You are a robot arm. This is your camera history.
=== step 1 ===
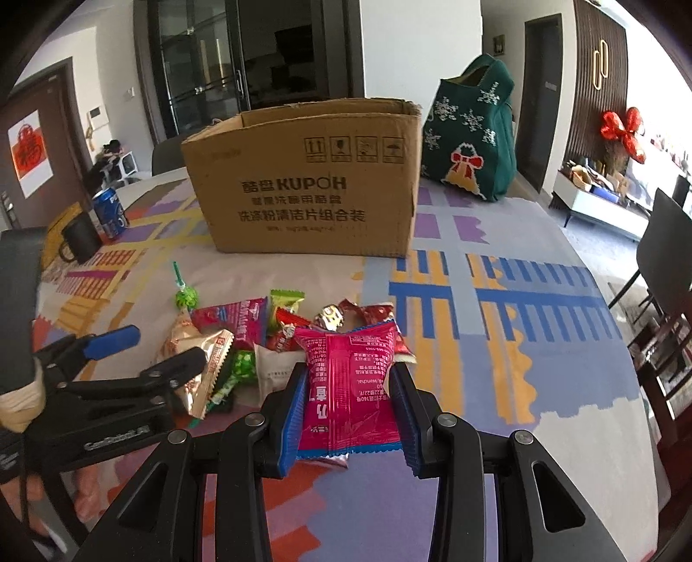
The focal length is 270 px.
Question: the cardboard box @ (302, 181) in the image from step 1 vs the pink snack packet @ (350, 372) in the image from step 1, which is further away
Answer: The cardboard box

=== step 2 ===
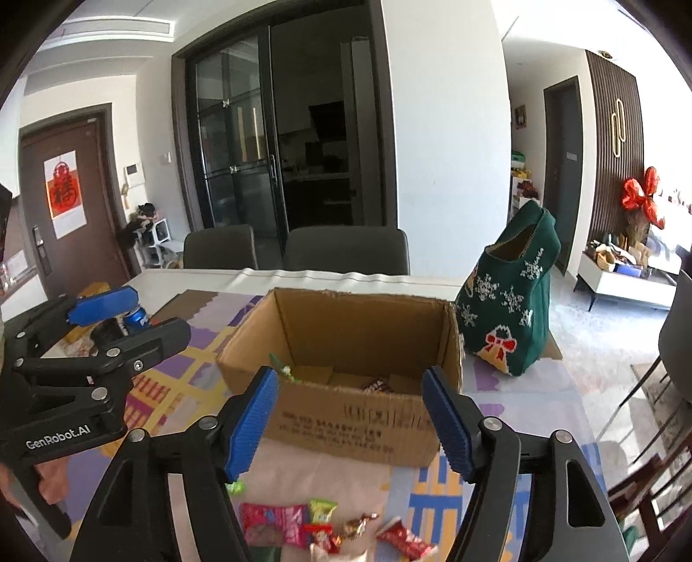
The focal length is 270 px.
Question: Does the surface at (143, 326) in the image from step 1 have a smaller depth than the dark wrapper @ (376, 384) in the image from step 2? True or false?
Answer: True

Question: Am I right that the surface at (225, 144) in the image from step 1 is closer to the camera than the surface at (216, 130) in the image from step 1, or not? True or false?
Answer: True

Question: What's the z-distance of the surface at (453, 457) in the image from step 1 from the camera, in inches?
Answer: 2.2 in

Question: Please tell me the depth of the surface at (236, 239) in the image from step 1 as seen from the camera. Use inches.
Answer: 10.8 in

